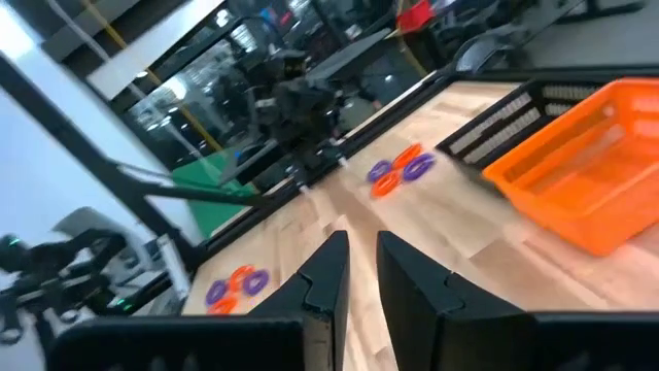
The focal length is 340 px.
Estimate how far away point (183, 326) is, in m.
0.04
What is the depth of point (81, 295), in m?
0.76
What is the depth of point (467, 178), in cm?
42.1
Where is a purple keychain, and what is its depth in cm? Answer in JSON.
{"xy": [419, 165], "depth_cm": 52.7}
